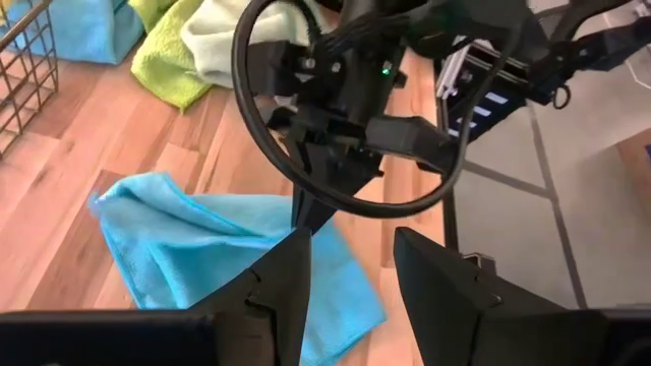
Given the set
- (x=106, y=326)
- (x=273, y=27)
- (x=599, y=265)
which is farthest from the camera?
(x=599, y=265)

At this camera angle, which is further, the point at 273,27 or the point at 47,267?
the point at 273,27

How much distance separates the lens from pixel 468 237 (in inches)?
63.46

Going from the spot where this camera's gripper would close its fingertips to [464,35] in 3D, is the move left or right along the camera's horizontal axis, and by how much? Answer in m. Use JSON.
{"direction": "right", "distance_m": 0.082}

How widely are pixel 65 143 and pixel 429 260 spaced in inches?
14.66

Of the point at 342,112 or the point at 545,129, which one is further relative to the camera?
the point at 545,129

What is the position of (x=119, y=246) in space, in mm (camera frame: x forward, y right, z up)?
(293, -187, -55)

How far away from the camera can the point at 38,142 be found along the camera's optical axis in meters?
0.309

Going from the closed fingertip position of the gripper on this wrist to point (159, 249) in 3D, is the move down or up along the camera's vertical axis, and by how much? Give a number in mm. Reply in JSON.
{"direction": "down", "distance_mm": 39}

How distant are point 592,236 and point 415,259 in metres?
2.498

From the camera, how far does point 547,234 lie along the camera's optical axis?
184.8 centimetres

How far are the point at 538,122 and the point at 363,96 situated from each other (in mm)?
2627

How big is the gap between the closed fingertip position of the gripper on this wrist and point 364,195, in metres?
0.315

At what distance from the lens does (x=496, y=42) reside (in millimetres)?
213

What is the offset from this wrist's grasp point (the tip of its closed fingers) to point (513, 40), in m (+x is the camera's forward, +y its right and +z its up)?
(0.089, 0.103, 0.108)

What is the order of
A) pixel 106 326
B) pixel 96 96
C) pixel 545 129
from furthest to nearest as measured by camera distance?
1. pixel 545 129
2. pixel 96 96
3. pixel 106 326

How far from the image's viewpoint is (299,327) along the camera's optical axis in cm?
8.5

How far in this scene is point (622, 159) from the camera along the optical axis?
248.6 cm

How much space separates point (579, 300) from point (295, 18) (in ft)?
6.687

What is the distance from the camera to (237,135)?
0.392 meters

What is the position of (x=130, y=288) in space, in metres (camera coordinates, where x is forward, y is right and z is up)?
(0.284, -0.171, -0.089)

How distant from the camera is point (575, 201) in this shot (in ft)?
6.854

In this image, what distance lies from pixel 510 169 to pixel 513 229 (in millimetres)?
414

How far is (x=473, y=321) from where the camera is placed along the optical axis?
0.061 metres

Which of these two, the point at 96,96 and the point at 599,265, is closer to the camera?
the point at 96,96

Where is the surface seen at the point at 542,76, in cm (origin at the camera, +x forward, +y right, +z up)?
(64.5, 42.5, 21.6)

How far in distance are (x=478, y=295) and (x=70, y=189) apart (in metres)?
0.360
